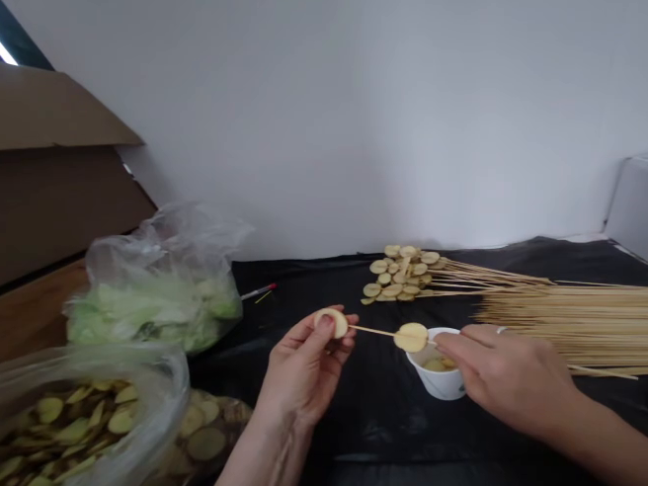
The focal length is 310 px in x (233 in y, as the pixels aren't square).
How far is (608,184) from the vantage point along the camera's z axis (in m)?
0.530

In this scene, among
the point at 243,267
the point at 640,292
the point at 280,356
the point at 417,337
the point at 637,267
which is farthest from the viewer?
the point at 243,267

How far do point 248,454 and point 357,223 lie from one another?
543mm

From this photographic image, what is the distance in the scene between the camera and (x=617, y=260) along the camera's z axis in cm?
47.3

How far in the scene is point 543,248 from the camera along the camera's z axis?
1.846 ft

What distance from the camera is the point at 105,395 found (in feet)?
1.368

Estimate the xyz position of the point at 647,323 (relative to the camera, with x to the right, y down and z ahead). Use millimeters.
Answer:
(410, 135, 303)

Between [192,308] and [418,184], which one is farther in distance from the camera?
[418,184]

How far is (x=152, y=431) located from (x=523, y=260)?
0.603 m

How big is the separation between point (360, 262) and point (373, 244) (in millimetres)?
62

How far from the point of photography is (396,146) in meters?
0.636

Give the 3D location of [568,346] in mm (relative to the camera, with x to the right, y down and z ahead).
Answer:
(306, 173, 322)

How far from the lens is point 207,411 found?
0.341 meters

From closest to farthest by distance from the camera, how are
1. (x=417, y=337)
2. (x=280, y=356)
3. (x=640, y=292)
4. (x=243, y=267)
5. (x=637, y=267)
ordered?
(x=417, y=337)
(x=280, y=356)
(x=640, y=292)
(x=637, y=267)
(x=243, y=267)

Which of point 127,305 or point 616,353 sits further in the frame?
point 127,305

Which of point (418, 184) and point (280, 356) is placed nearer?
point (280, 356)

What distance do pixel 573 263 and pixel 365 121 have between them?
559mm

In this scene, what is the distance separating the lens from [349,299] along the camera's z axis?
571 millimetres

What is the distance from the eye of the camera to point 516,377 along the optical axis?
0.587 feet

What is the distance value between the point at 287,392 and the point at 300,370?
23 millimetres

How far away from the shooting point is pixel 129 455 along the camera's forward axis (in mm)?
247

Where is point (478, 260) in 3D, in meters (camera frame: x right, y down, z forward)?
(0.319, 0.047, 0.587)

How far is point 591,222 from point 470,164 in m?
0.322
